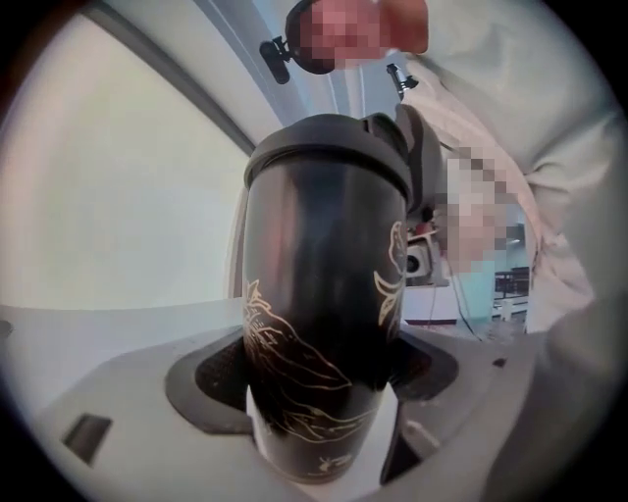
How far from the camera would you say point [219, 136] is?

about 73.8 cm

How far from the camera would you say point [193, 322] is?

about 26.9 cm

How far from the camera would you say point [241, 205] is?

about 96.0 cm

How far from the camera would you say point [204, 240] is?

about 74.0 cm

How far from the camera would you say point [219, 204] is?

about 83.1 cm

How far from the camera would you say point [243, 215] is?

about 95.2 cm

